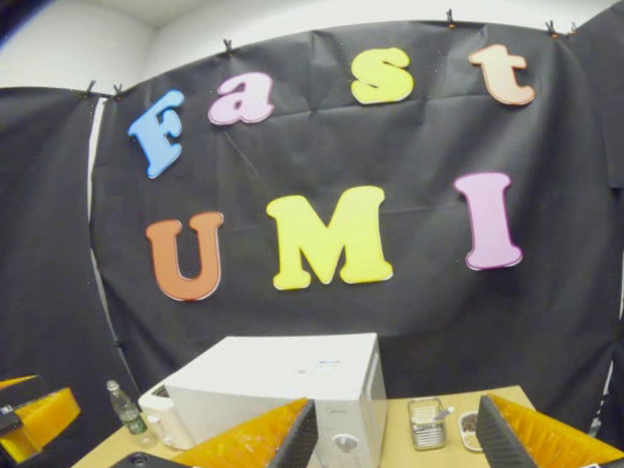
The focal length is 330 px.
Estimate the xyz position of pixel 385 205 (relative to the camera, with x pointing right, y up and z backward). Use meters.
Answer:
(0.207, 0.094, -0.909)

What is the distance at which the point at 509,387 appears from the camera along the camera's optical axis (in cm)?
66.2

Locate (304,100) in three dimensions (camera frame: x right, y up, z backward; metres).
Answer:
(-0.045, 0.482, -0.957)

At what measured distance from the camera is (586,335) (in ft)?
2.250

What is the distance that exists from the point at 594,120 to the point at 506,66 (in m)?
0.347

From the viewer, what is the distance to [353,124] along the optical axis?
923 mm

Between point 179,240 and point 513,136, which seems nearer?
point 513,136

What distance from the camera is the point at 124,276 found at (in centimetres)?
106.0

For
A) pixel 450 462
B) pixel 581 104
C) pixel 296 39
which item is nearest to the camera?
pixel 450 462

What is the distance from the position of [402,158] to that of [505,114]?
360 millimetres

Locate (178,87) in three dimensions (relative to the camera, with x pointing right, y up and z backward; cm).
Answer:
(-55.4, 65.5, -106.5)

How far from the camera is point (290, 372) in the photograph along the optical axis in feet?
1.813

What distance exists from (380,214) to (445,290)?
1.007 ft

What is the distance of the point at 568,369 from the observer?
69.6 cm

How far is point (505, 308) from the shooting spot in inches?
30.59

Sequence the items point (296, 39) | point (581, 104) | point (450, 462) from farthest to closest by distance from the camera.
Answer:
point (296, 39), point (581, 104), point (450, 462)

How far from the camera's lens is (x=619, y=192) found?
0.630 m

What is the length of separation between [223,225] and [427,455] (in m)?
0.913

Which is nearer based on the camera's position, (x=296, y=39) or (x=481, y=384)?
(x=481, y=384)

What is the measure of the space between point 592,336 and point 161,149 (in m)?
1.618

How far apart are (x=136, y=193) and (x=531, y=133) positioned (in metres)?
1.277

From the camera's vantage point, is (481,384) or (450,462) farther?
(481,384)

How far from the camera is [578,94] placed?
682 millimetres
